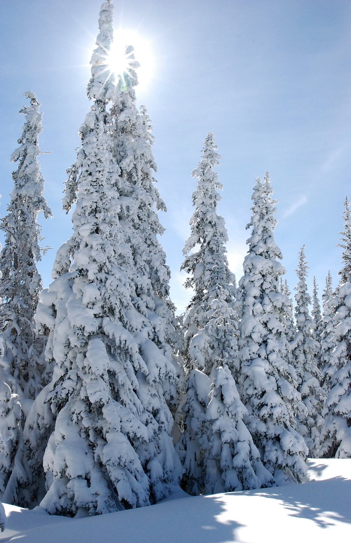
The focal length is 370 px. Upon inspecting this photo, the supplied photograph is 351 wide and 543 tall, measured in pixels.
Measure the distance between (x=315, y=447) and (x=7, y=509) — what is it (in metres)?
25.1

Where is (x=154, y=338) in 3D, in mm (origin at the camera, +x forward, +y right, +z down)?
(16438, -936, 3010)

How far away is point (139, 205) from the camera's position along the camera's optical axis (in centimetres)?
1839

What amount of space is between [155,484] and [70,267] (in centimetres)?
850

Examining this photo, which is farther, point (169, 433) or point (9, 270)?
point (9, 270)

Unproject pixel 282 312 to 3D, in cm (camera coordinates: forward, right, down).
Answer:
(1964, 573, 220)

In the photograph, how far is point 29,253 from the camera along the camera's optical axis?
21.0 m

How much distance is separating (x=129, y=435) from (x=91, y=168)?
10.0 metres

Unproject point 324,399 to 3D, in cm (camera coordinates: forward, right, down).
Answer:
(3253, 1328, 1140)

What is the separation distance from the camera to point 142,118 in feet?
65.5

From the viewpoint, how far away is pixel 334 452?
22.5 meters

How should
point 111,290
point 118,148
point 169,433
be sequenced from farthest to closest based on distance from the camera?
point 118,148 → point 169,433 → point 111,290

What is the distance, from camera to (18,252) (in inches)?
809

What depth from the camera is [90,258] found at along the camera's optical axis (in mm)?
13617

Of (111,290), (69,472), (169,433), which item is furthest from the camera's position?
(169,433)

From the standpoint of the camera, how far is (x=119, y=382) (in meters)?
12.9

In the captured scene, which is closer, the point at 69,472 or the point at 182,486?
the point at 69,472

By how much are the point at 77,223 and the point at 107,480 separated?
29.4 ft

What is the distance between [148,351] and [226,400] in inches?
155

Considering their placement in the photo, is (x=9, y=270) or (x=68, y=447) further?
(x=9, y=270)

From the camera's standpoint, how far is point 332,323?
106 ft

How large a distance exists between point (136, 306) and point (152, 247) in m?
3.63

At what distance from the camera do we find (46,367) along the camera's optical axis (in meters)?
19.4
